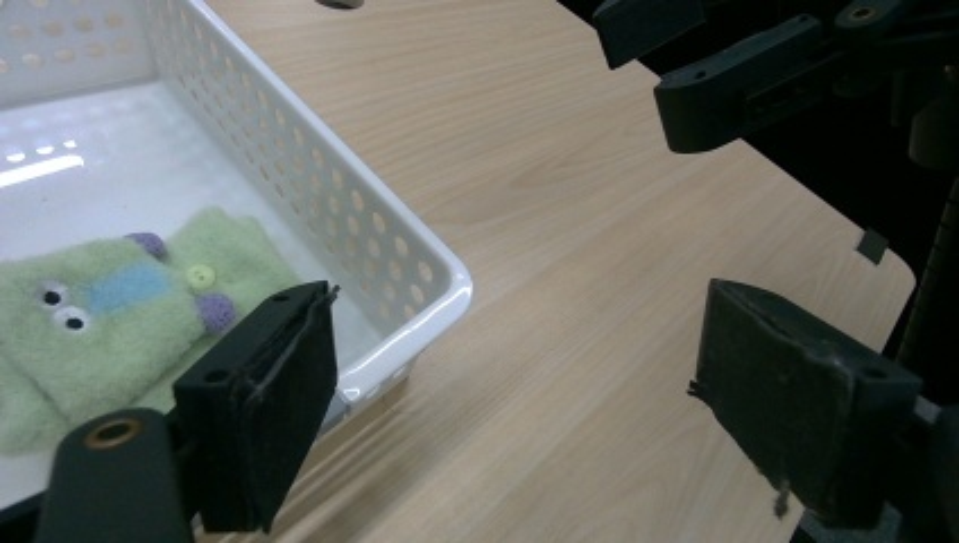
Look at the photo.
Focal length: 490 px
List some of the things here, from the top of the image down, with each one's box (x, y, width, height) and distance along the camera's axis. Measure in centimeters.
- white plastic basket: [0, 0, 473, 430]; 28.9 cm
- green plush toy: [0, 208, 299, 247]; 17.5 cm

